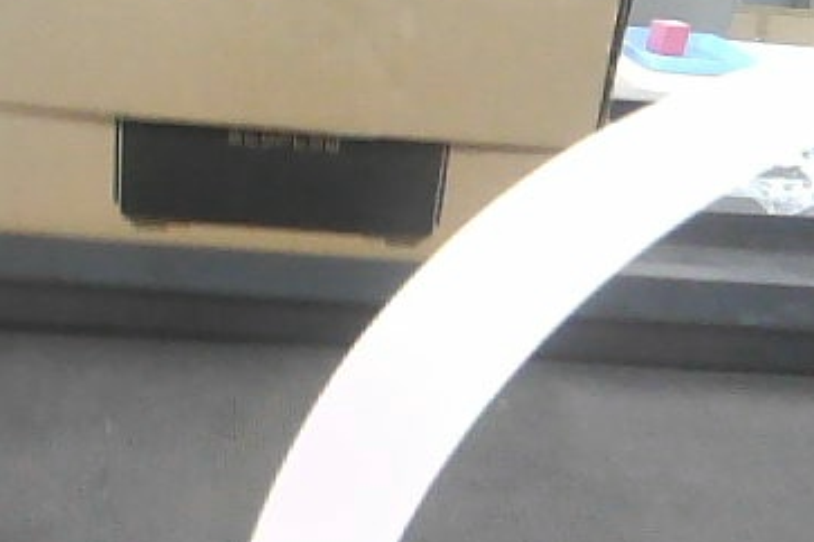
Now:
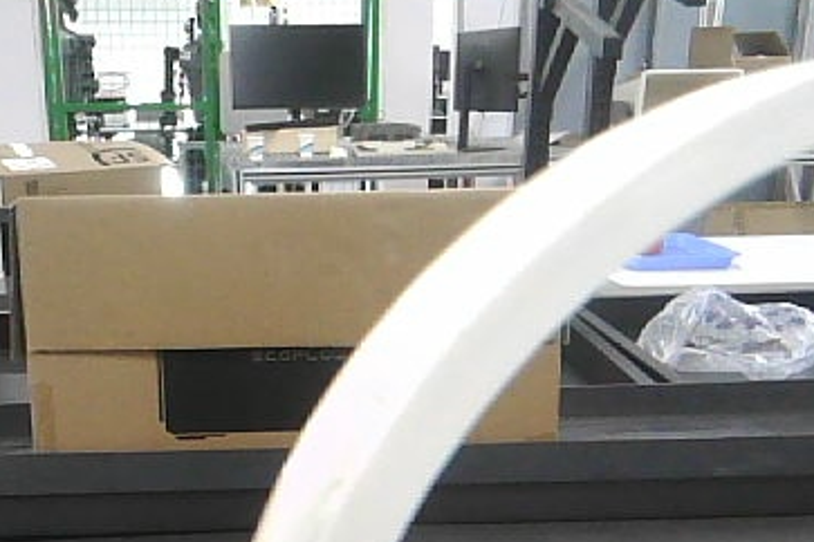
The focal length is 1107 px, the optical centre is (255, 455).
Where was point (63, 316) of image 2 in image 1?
[3, 63]
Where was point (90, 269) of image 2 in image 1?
[42, 3]
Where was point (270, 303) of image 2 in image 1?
[257, 70]
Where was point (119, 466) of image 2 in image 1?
[65, 252]
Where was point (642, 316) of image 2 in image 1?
hidden
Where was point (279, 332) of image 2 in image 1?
[264, 108]
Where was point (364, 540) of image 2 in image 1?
moved
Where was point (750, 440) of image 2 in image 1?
[783, 287]
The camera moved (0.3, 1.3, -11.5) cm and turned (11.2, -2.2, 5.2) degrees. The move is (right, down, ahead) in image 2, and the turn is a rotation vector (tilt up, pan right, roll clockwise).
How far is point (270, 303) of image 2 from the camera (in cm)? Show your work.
Match in image 1: (257, 70)
Lens distortion: small
Corrected for the turn = (257, 70) rotated by (-11.2, 2.2, -5.2) degrees = (275, 299)
Shift in x = 275 - 270 = 5 px, too small to triangulate
Depth by eye ≈ 92.5 cm
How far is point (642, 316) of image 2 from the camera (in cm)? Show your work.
Match in image 1: hidden, so can't triangulate
Depth by eye ≈ 182.7 cm
